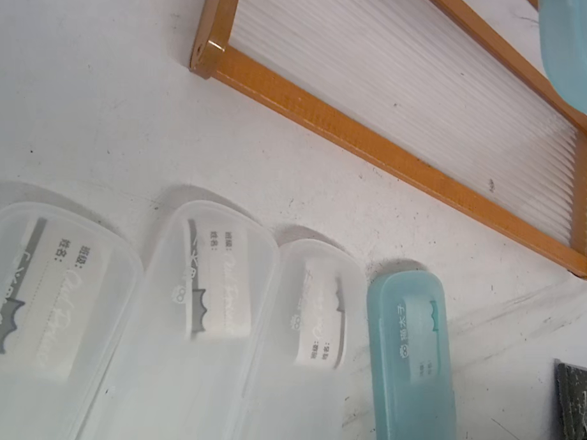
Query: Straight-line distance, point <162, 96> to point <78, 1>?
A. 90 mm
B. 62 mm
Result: B
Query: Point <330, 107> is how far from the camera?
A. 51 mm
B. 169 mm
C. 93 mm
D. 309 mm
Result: D
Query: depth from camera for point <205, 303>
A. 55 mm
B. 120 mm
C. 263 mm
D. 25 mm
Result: C
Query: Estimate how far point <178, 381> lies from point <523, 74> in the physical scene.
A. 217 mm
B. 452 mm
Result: B
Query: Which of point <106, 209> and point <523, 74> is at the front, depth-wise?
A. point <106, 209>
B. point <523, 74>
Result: A
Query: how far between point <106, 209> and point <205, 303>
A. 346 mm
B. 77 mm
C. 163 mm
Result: B
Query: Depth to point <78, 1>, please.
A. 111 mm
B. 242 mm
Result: B
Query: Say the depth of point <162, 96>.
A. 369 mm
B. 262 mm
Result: B
